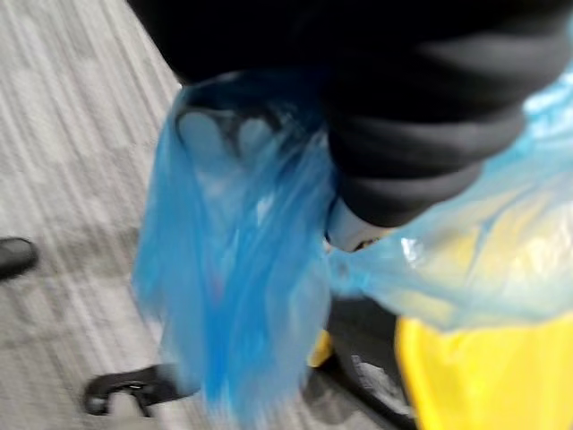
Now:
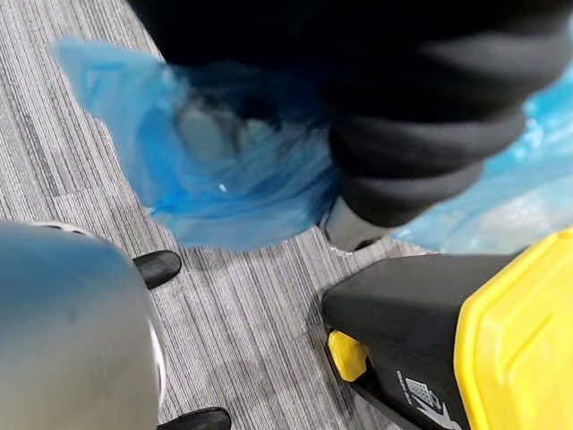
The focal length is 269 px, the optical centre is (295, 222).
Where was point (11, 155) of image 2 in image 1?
out of view
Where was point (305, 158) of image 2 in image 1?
moved
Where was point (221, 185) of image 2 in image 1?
moved
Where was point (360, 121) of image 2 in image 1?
on the gripper
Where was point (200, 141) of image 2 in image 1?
moved
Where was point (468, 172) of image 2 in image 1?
on the gripper
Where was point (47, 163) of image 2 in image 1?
out of view
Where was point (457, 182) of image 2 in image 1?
on the gripper
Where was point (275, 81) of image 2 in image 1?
on the gripper
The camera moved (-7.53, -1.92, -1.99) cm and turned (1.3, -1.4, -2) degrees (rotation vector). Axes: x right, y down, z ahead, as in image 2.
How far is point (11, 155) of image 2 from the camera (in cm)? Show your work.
Same point in image 1: out of view, so can't triangulate
Estimated depth ≈ 47.9 cm
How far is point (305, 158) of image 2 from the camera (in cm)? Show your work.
Same point in image 1: it moved, so can't triangulate
Estimated depth ≈ 7.7 cm
